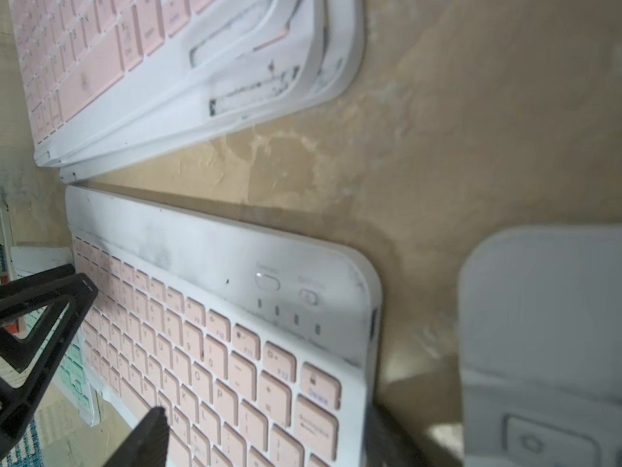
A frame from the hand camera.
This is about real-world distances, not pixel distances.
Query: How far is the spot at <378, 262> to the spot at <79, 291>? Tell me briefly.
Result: I get 18.5 cm.
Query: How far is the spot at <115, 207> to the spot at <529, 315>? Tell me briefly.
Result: I get 18.8 cm.
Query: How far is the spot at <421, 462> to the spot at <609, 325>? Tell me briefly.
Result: I get 4.4 cm.
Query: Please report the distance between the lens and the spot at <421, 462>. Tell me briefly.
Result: Somewhere near 7.5 cm.
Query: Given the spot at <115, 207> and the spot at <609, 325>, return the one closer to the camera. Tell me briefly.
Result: The spot at <609, 325>, by the look of it.
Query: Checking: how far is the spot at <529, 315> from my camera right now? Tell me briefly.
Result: It's about 7.5 cm away.
